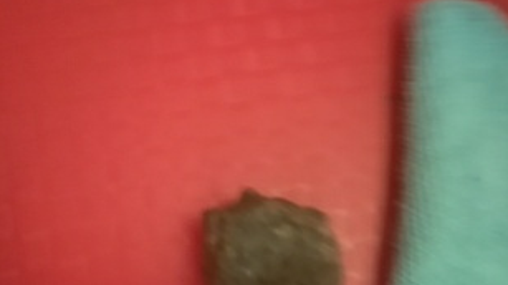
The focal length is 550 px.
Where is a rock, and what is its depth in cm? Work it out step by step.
Pixel: (272, 275)
Opposite edges: (204, 276), (343, 276)
Span in pixels = 343 - 204 = 139 px
Actual span ≈ 3.2 cm
Depth = focal length · actual span / span in pixels = 550 · 3.2 / 139 = 12.7 cm
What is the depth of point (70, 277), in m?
0.12
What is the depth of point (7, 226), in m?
0.12
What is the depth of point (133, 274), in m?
0.12
